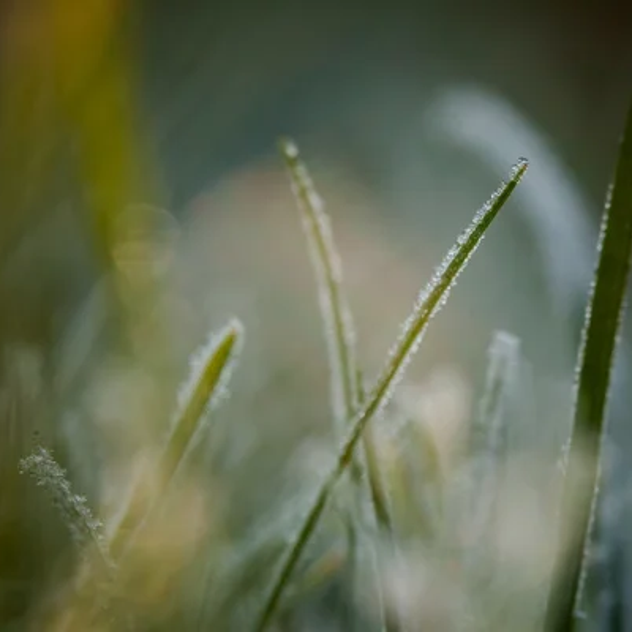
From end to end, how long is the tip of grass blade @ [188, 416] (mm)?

About 24 millimeters.

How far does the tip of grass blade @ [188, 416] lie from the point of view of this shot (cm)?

About 14 centimeters.

